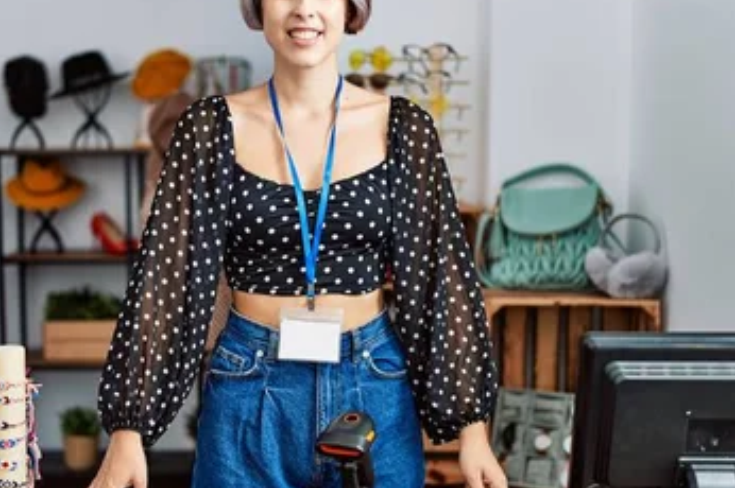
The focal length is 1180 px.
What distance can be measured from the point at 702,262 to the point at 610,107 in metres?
0.96

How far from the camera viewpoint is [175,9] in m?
5.59

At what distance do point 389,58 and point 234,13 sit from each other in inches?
74.0

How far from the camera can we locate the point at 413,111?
2039mm

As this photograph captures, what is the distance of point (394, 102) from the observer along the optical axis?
2044mm

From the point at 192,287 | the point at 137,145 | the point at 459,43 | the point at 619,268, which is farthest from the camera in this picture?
the point at 137,145

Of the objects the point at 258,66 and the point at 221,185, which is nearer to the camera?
the point at 221,185

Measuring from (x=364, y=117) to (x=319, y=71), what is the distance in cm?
12

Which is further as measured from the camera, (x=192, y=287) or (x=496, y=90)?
(x=496, y=90)

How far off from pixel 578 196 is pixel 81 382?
289 centimetres

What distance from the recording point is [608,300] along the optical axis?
3605mm

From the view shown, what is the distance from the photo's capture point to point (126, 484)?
72.2 inches

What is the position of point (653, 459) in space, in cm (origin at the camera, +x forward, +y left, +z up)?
(171, -40, -31)

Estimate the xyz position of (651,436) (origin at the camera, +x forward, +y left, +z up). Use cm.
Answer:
(170, -40, -27)

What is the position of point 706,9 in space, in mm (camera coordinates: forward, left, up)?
(3160, -876, 610)

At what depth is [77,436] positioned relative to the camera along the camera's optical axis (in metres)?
5.39

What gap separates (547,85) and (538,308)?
29.2 inches

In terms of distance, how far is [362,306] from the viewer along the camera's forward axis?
197cm

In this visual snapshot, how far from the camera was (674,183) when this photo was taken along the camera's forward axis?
3.44 meters

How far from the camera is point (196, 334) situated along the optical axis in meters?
1.95

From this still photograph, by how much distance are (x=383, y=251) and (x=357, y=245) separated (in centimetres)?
7

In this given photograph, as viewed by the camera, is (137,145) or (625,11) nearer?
(625,11)

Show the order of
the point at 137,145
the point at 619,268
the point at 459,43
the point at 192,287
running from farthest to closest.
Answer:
the point at 137,145, the point at 459,43, the point at 619,268, the point at 192,287
